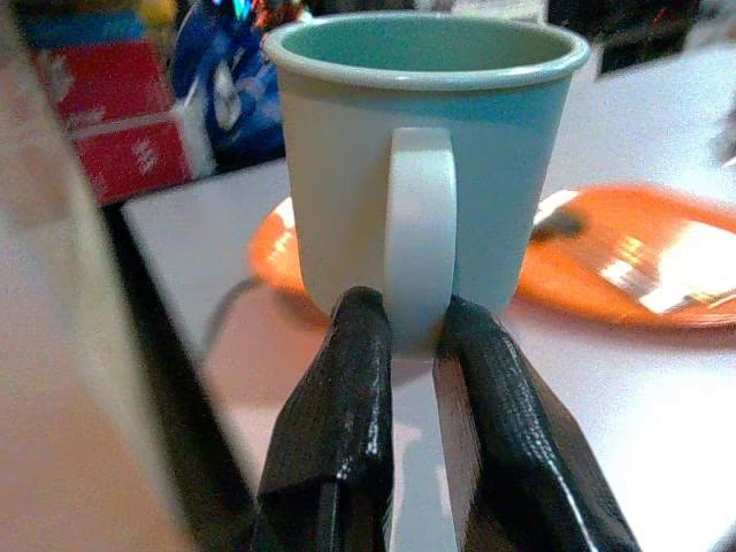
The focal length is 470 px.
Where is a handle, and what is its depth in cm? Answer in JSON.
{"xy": [422, 196], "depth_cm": 8.6}
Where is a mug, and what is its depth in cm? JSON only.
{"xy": [422, 115], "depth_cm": 9.9}
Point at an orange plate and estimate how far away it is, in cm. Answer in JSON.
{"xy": [648, 213], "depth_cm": 41.6}
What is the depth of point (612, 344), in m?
0.284
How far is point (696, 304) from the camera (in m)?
0.299
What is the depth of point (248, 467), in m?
0.235
